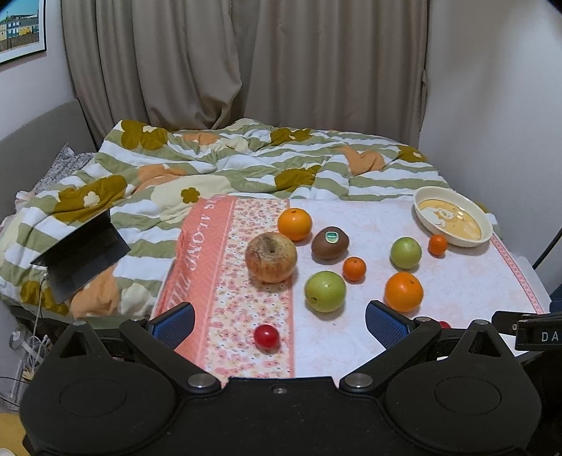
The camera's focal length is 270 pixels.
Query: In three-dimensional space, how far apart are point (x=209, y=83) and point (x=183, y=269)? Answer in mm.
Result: 1235 mm
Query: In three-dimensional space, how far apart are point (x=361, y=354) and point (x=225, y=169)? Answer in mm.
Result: 934 mm
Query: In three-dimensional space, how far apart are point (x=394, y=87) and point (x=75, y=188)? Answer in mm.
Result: 1746 mm
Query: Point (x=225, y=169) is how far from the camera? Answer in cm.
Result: 106.7 cm
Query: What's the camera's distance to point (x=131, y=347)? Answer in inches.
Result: 3.0 in
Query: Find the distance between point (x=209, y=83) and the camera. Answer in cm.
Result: 124.0 cm
